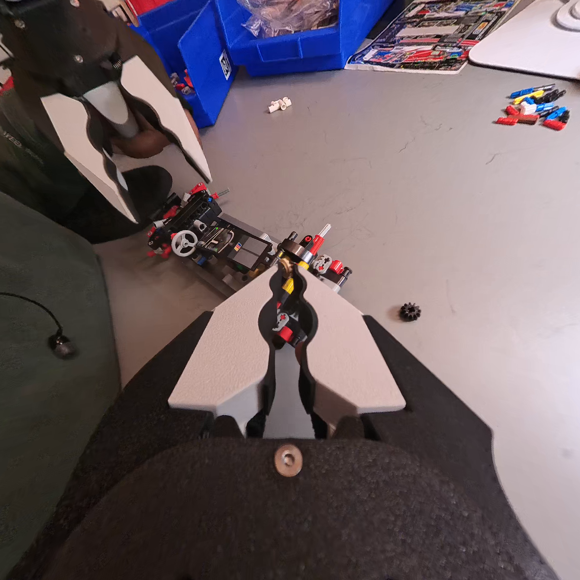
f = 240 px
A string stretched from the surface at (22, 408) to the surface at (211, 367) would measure 18 centimetres.
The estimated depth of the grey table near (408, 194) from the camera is 23 centimetres.
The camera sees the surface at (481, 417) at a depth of 14 centimetres.
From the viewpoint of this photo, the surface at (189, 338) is 8 centimetres away.
